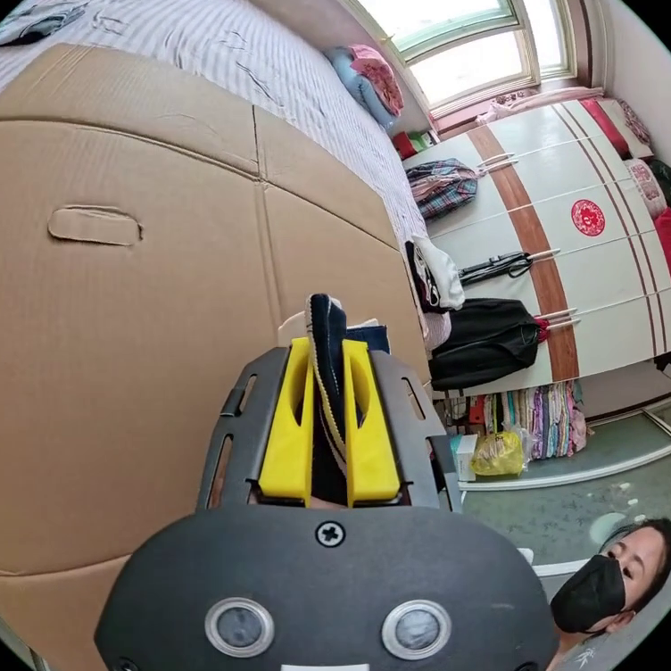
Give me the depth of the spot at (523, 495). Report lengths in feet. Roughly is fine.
Around 7 ft.
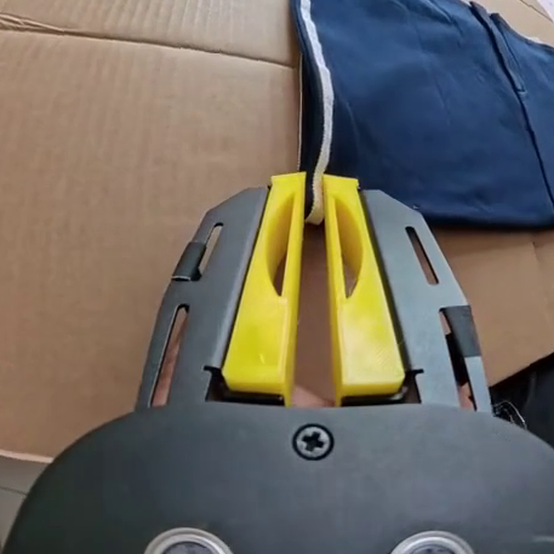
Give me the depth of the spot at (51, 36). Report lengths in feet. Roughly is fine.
Around 1 ft.
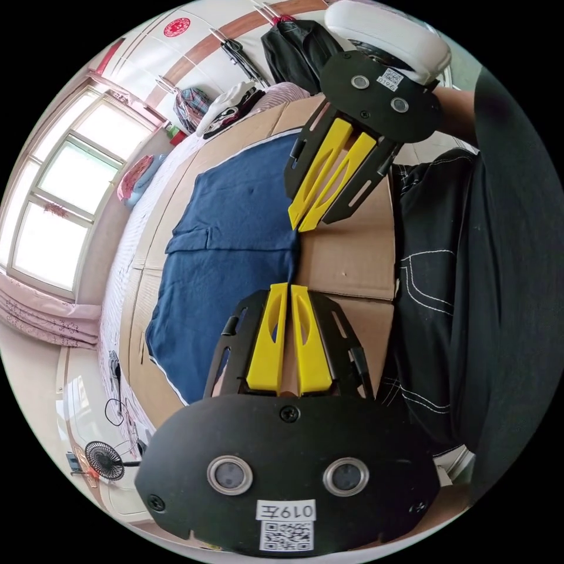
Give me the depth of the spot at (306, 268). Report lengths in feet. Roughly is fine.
Around 1 ft.
